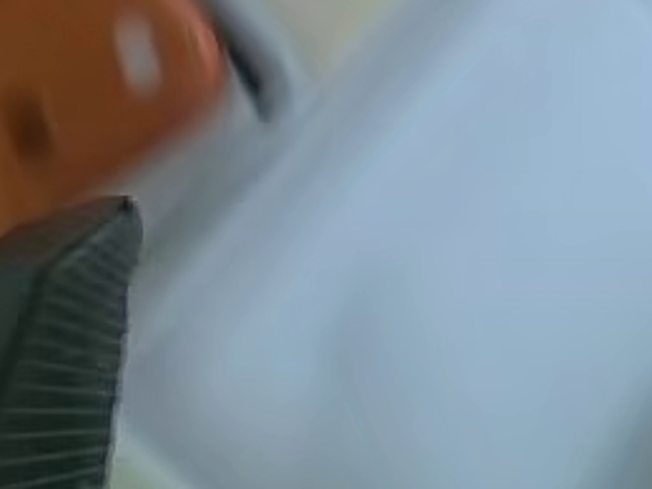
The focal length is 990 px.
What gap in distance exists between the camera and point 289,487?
19.0cm

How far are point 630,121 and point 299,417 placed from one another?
4.06 inches

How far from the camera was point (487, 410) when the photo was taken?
201 mm

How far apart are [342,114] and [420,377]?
0.186ft

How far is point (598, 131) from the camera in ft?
0.74

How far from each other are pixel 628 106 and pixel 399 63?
0.06 meters

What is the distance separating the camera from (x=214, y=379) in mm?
192

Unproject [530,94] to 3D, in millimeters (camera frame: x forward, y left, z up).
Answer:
(224, -47, 34)

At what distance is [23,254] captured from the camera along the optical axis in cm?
8.1

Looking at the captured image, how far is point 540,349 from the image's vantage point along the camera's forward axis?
20.6 centimetres

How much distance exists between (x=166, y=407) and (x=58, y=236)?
10.7cm

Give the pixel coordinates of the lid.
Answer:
(537,317)

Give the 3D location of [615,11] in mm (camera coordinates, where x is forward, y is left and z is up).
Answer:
(234, -70, 56)

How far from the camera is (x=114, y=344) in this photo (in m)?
0.09

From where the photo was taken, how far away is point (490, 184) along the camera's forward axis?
0.22 m
